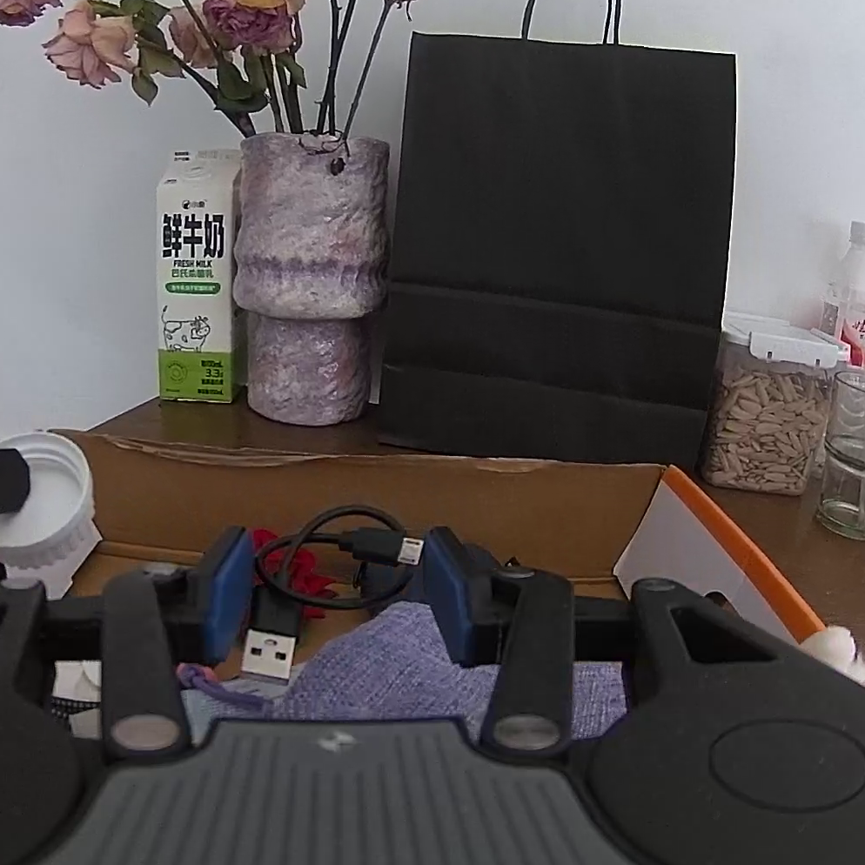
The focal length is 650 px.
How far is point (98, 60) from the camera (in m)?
0.419
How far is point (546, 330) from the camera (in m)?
0.458
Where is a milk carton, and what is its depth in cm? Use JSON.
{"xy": [199, 339], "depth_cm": 58.1}
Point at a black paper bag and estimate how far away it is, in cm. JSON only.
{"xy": [566, 178], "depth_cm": 43.0}
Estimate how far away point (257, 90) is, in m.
0.486
